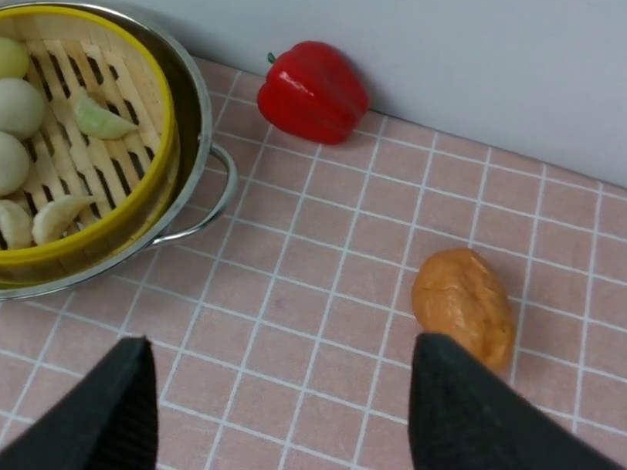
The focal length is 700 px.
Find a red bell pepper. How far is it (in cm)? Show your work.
Location: (313, 100)
Opposite edges: (266, 77), (368, 106)
Apparent size = √((368 − 266)² + (106 − 77)²) = 106 px
Real size ≈ 9.3 cm
Distance from the camera = focal length × real size / apparent size = 700 × 9.3 / 106 = 61.4 cm
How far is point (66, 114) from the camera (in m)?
0.580
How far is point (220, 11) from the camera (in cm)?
61.8
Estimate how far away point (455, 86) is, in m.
0.591
